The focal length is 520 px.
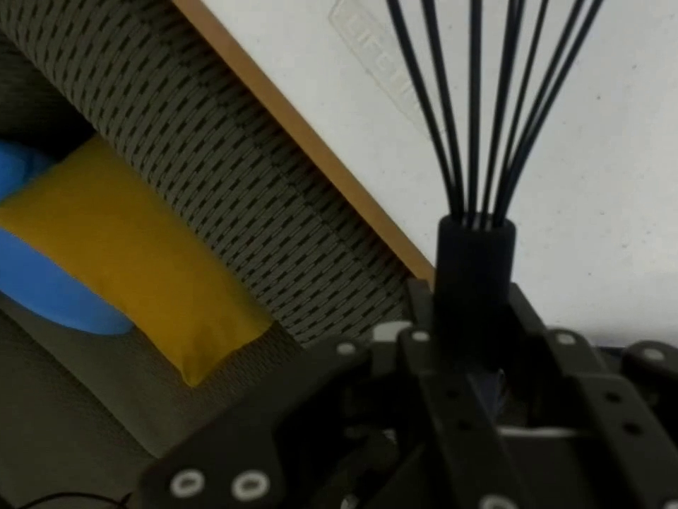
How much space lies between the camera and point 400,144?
258 millimetres

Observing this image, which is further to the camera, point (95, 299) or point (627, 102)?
point (95, 299)

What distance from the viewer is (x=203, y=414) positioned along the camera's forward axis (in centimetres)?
91.9

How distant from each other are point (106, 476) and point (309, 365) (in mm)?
1279

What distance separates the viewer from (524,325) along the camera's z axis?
0.141 metres

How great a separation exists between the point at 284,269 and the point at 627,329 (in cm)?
24.8

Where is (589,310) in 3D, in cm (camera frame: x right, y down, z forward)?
(12.8, 2.9, 25.7)

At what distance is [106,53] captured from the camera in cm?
38.5

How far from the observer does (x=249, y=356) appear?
762mm

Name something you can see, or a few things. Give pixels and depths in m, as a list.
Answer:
- handle [474,261]: 0.142 m

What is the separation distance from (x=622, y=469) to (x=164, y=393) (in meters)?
0.953

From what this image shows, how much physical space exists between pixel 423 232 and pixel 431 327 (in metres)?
0.148

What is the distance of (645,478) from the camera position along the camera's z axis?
7.2cm

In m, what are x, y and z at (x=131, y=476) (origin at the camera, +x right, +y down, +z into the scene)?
(-0.446, 0.479, 1.149)

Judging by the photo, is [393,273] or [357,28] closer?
[357,28]

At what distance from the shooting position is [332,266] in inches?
15.61

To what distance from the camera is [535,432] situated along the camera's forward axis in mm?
94

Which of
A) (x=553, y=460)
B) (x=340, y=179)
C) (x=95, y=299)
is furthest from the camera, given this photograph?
(x=95, y=299)
